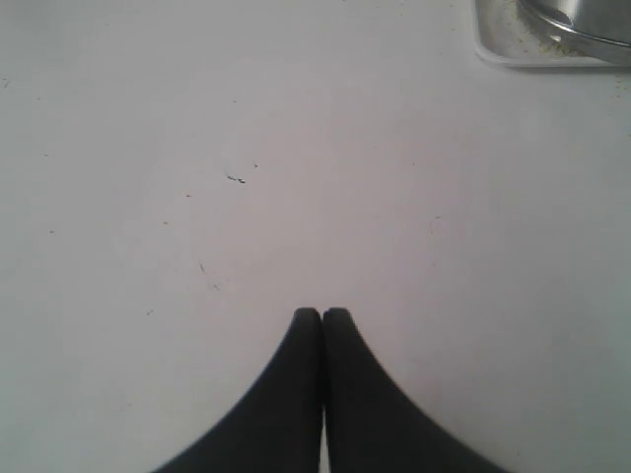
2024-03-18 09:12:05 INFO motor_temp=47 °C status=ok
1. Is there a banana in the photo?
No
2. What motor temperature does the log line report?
47 °C
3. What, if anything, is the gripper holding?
Nothing
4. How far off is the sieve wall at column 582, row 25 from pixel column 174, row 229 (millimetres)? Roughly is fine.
Estimated: 318 millimeters.
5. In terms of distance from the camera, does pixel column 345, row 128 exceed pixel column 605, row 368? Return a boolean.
true
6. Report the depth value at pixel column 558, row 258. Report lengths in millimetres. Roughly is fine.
It's 255 millimeters away.
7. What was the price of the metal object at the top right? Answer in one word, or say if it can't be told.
Unknown
